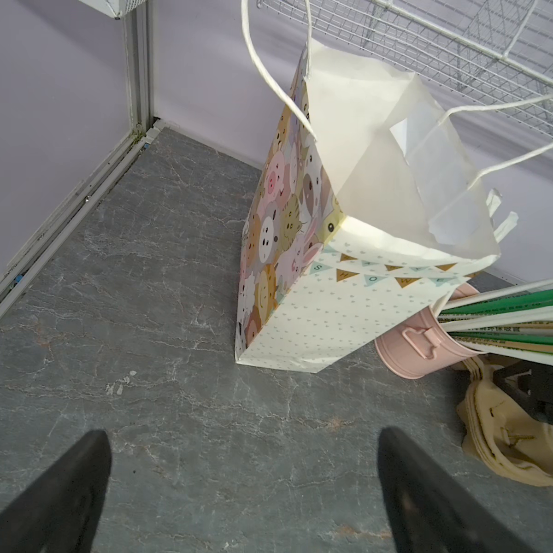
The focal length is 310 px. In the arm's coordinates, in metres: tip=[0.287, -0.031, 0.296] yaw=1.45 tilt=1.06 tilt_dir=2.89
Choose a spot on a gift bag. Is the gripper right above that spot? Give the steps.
Gift bag: at (368, 231)
Where the gripper would land: (171, 481)
Offset right in the image ≈ 0.085 m
Offset up in the image ≈ 0.110 m
Image right, in the arm's axes = (cos(yaw), sin(yaw)) = (cos(1.45), sin(1.45)) = (0.121, 0.993)
Image up, in the arm's axes = (-sin(yaw), cos(yaw)) = (-0.993, 0.121)
Move = offset right × image right + offset up × image up = 0.085 × (0.121, 0.993) + 0.110 × (-0.993, 0.121) = (-0.099, 0.098) m
Target = tip + move = (0.287, -0.031) + (-0.099, 0.098) = (0.188, 0.067) m
Distance to move = √((-0.099)² + 0.098²) = 0.139 m
Lined up (within 0.02 m)? 0.139 ≥ 0.02, so no
